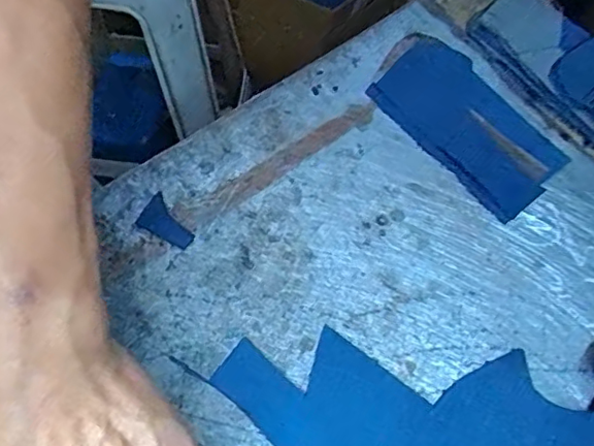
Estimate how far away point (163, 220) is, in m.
0.384
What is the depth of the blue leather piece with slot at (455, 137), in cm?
43.1
